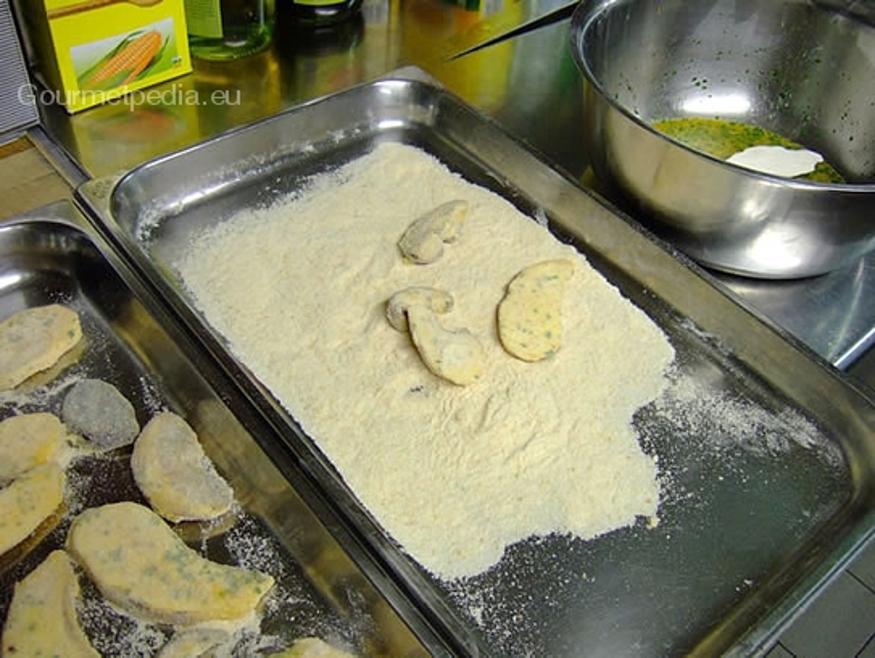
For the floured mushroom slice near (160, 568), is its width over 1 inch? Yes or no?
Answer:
yes
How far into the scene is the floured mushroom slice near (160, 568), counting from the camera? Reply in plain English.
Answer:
The depth of the floured mushroom slice near (160, 568) is 29.7 inches.
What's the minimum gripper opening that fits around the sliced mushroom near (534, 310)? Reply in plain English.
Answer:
The real width of the sliced mushroom near (534, 310) is roughly 1.7 inches.
